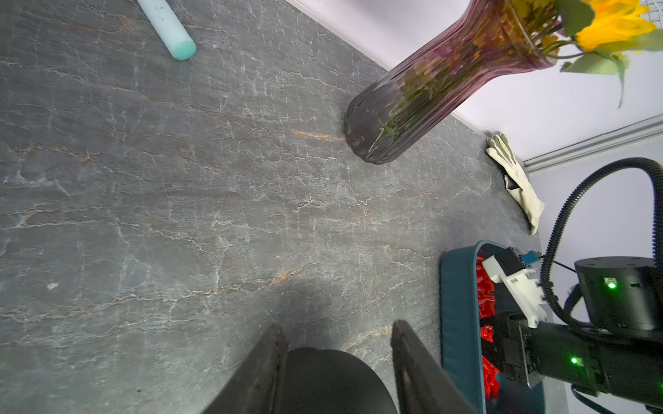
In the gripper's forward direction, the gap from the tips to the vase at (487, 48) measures 16.9 centimetres.
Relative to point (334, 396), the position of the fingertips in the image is higher.
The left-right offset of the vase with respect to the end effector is 12.9 centimetres to the right.
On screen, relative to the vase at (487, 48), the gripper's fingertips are lower.
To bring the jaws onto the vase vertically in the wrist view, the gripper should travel 10.9 centimetres up.
